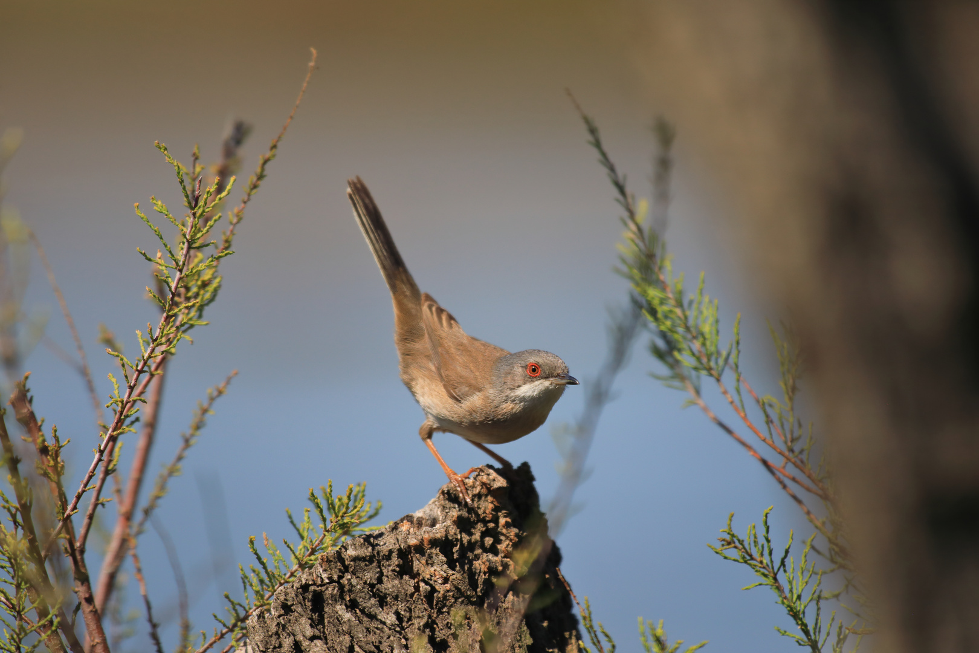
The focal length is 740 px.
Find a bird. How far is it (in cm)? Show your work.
Position in the image: (458, 360)
Opposite edges: (347, 192), (517, 439)
Span in the image = sqrt((517 - 347)^2 + (439 - 192)^2) = 300 px
Physical span ≈ 11.5 cm
Depth = focal length * physical span / span in the image = 740 * 11.5 / 300 = 28.4 cm
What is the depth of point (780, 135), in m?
0.117
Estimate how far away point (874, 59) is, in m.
0.113
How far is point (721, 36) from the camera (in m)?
0.120
